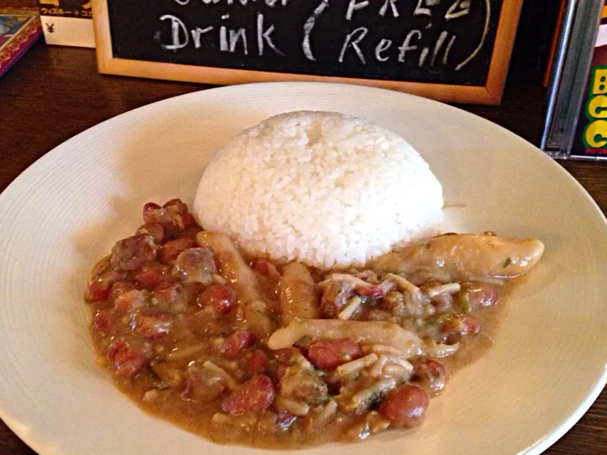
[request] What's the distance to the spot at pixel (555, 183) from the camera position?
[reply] around 44 cm
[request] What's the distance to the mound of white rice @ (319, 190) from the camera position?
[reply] around 44 cm
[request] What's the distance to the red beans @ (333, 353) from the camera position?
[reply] around 37 cm
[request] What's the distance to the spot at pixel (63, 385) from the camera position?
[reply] around 36 cm
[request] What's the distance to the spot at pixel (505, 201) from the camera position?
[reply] around 44 cm
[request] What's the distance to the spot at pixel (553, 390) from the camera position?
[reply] around 35 cm
